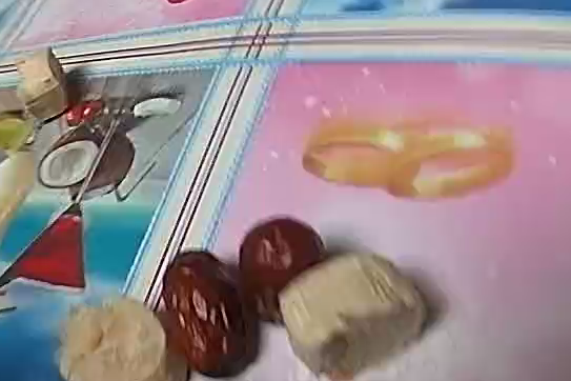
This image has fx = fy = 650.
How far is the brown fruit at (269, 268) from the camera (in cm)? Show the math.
True span ≈ 2.0 cm
Opposite edges: (247, 301), (300, 222)
Apparent span = √((300 − 247)² + (301 − 222)²) = 95 px
Distance from the camera = focal length × true span / apparent span = 650 × 2.0 / 95 = 13.7 cm
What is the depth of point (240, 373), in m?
0.144
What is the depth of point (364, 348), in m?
0.123
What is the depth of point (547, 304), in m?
0.124
